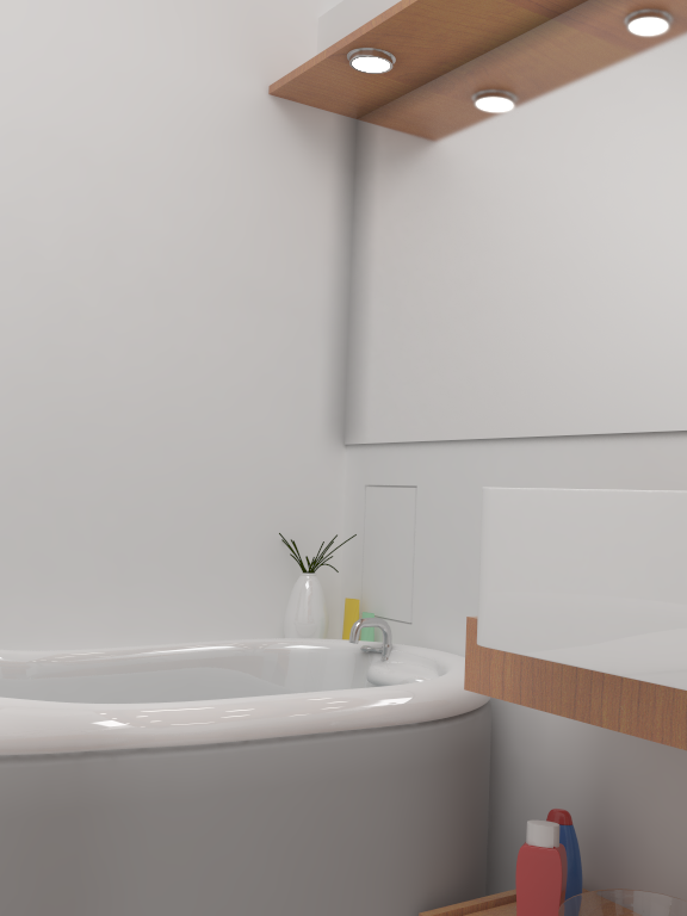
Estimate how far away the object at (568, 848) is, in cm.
190.8
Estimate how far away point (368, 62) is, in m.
2.454
